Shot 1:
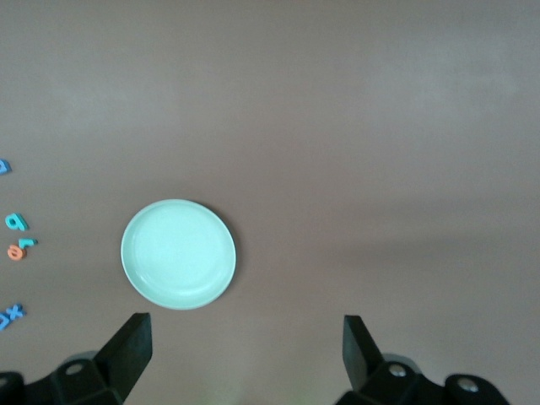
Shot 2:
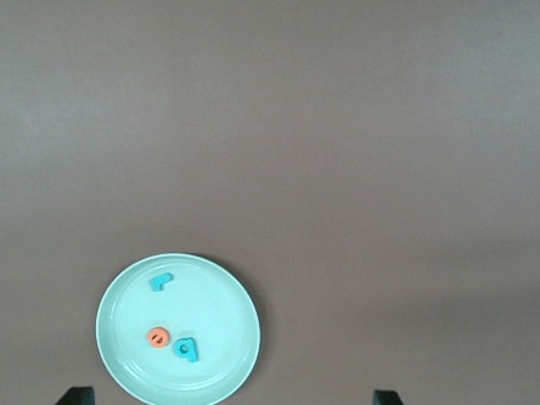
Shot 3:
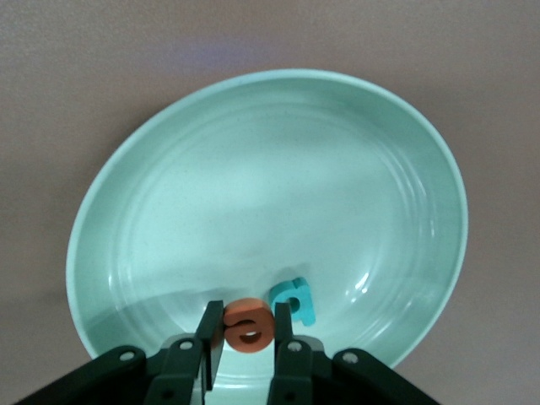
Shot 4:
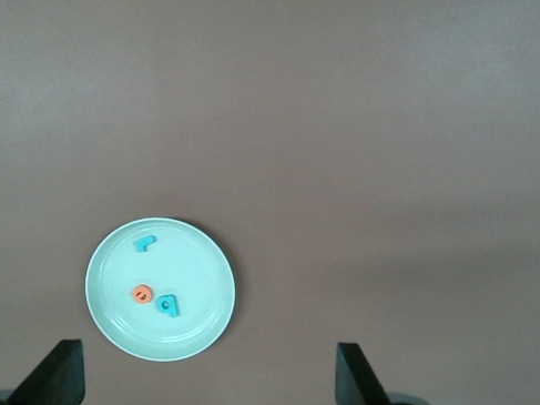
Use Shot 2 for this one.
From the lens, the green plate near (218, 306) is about 570 mm away.
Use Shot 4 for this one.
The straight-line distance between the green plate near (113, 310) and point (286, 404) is 280 mm.
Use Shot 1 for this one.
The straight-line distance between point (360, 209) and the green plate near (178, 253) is 335 mm.
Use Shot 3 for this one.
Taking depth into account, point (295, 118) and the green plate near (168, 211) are 74 mm apart.
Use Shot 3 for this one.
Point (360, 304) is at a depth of 203 mm.
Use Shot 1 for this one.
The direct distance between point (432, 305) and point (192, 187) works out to 499 mm.
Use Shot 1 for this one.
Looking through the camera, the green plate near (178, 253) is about 583 mm away.
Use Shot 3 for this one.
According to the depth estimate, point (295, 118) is 153 mm from the camera.
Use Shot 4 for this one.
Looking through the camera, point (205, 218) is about 570 mm away.
